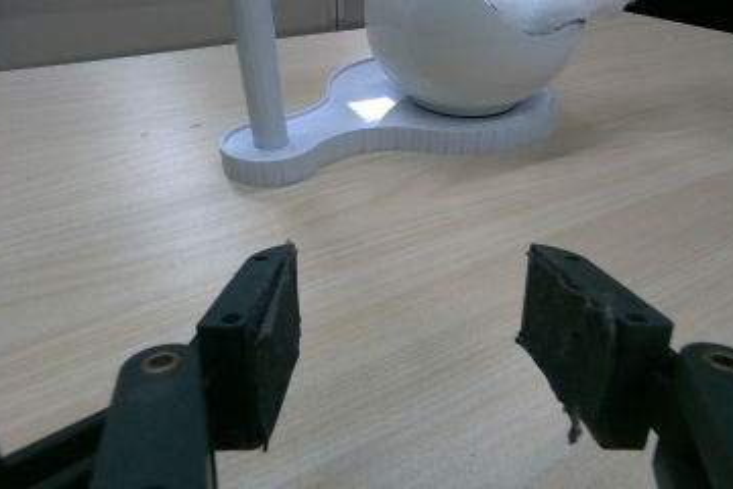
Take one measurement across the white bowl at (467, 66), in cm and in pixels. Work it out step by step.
Real size: about 11.3 cm
Edges: (375, 58), (569, 58)
Size in the image = 569 - 375 = 194 px
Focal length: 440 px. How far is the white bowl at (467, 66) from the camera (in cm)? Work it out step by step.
Distance from the camera = focal length * real size / size in the image = 440 * 11.3 / 194 = 25.6 cm
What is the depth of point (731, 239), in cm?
20.7
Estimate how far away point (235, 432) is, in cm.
7.2
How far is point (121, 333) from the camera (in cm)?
15.6
